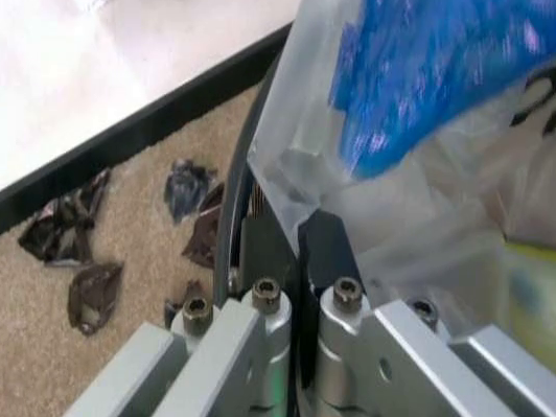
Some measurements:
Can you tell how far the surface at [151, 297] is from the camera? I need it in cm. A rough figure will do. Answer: It's roughly 40 centimeters from the lens.
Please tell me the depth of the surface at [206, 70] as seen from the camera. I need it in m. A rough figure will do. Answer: The depth is 0.44 meters.
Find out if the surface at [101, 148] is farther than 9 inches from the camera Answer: yes
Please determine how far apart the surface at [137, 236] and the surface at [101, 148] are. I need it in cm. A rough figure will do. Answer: Around 10 centimeters, point to point.
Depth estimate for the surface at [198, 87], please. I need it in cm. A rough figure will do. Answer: Somewhere near 44 centimeters.
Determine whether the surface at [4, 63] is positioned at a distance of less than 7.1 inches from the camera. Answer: no
